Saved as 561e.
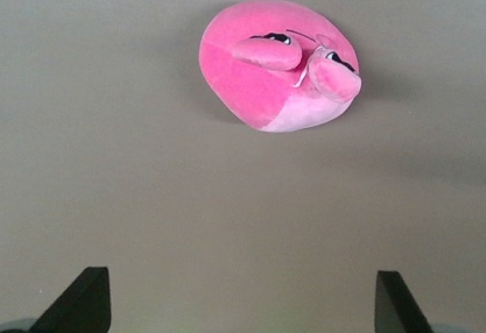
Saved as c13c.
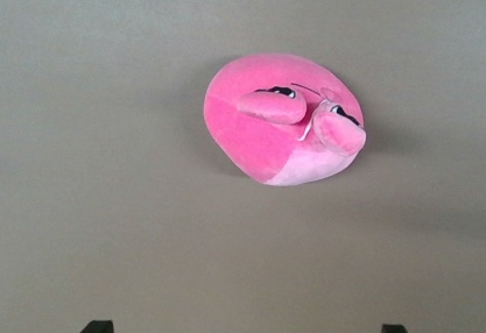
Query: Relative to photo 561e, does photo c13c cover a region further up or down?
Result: up
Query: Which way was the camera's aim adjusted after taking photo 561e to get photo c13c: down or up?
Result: up
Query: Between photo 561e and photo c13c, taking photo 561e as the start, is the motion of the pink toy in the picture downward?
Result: yes
